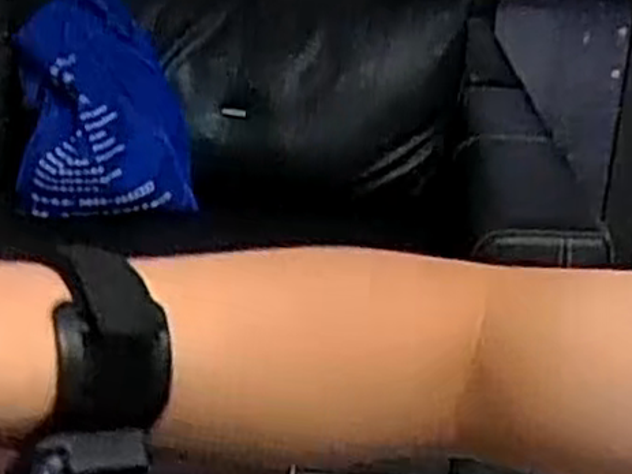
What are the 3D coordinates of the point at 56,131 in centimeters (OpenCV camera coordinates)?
(-41.2, -16.7, 154.3)

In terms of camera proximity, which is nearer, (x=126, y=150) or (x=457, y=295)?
(x=457, y=295)

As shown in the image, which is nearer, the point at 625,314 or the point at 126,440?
the point at 126,440

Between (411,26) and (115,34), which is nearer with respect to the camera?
(115,34)

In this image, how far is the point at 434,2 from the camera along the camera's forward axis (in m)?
1.858

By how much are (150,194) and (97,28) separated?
0.286 metres

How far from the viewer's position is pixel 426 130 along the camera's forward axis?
1.895 meters

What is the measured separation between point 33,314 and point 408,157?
164.5 centimetres

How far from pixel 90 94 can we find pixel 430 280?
1.296 meters

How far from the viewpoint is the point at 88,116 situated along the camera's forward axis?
155.7 centimetres

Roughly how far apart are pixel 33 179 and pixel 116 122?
16.2cm

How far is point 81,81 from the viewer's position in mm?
1543

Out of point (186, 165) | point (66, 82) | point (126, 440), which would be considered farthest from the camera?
point (186, 165)

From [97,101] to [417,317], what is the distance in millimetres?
1317

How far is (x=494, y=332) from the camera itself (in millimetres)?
328

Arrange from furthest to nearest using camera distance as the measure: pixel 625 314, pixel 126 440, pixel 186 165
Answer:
pixel 186 165
pixel 625 314
pixel 126 440

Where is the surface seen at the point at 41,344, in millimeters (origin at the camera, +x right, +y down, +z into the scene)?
(-76, 30, 268)

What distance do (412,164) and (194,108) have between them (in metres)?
0.447

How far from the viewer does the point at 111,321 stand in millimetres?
272

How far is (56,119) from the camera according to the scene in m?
1.539

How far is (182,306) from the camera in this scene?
0.308 meters

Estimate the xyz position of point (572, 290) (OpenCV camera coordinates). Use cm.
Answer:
(8.9, 1.9, 34.5)

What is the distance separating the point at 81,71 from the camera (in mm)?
1537
